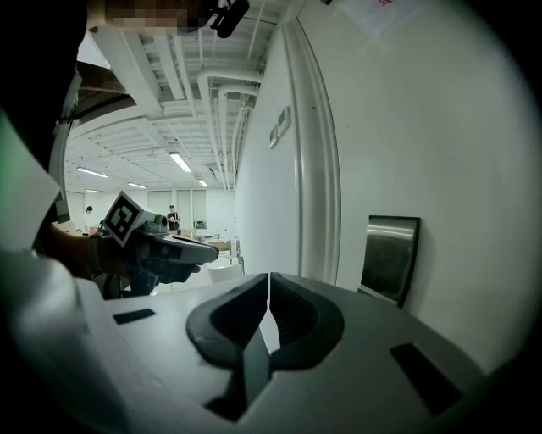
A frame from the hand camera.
Query: Which of the point at [351, 164] and the point at [378, 165] is at the greater distance from the camera? Tell me briefly.
Result: The point at [351, 164], I'd say.
Query: Which of the point at [352, 288] and the point at [233, 257] is at the greater distance from the camera? Tell me briefly.
Result: The point at [233, 257], I'd say.
Query: Which of the point at [283, 210] and the point at [362, 166] is at the greater distance from the camera? Tell me briefly.
Result: The point at [283, 210], I'd say.
Query: Say the depth of the point at [233, 96]. Answer in centimeters. Tell me briefly.
Result: Looks like 103.5 cm.
Query: For the log: distance between the point at [351, 164] and the point at [378, 165] (centimeters)? Tell me briefly.
Result: I get 5.1 cm.
Query: how far away is the point at [283, 210] from the point at [362, 166]
Answer in centimeters. Tell me briefly.
Result: Around 31.9 cm.
